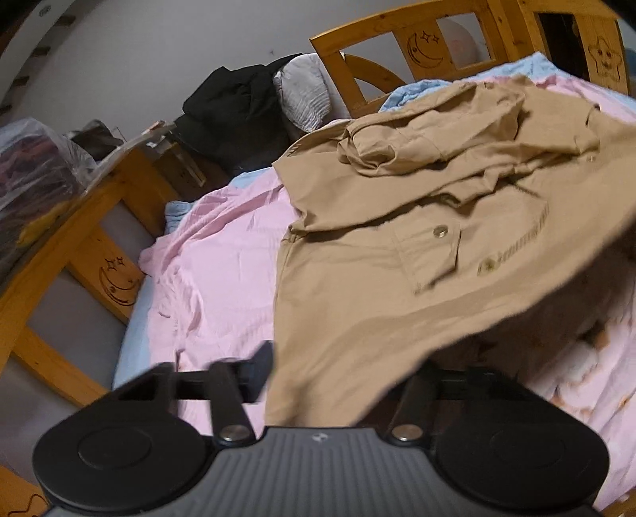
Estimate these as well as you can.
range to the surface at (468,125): 30.5 centimeters.
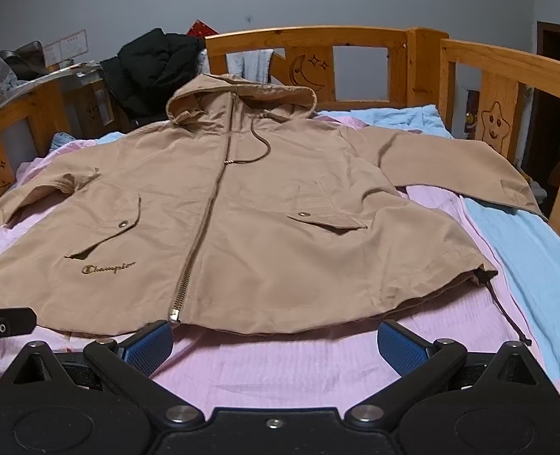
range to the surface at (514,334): 19.0 centimeters.
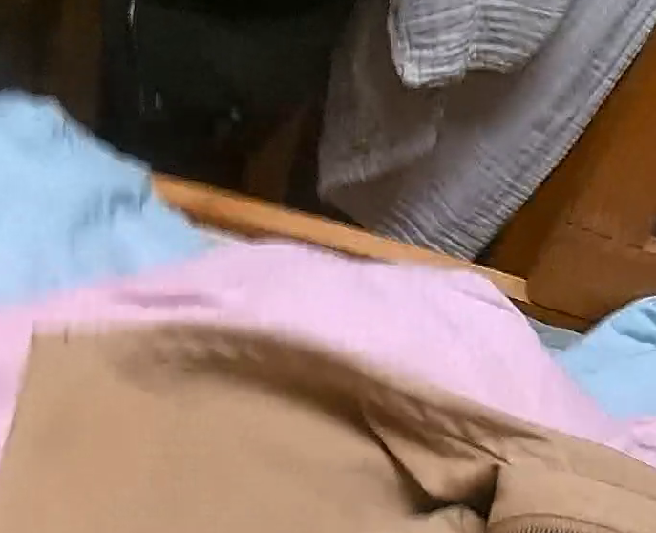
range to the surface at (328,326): 21.6 centimeters.
